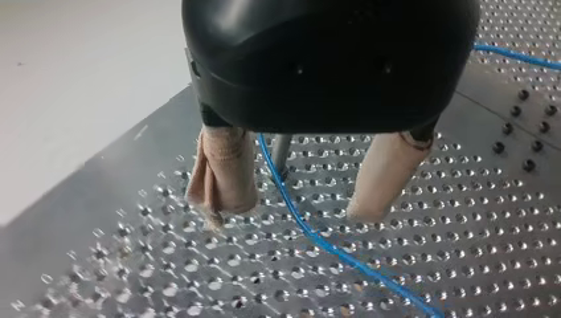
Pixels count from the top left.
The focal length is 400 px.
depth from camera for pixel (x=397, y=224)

31.4 centimeters

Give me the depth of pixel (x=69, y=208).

27.9 centimeters

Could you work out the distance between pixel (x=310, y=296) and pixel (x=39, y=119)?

24.7 centimeters

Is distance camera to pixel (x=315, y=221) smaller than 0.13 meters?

nope

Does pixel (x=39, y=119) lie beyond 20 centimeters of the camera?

yep

